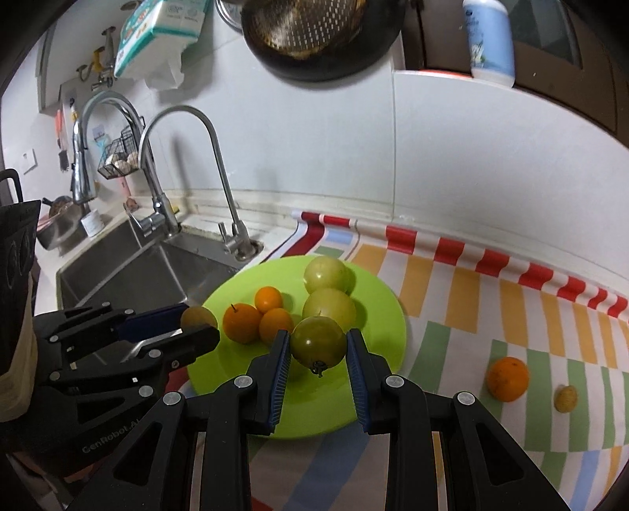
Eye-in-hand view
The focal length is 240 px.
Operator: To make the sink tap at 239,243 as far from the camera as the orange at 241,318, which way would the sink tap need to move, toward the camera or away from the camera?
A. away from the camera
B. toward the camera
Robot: B
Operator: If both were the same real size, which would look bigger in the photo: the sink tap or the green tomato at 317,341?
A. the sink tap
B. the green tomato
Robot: B
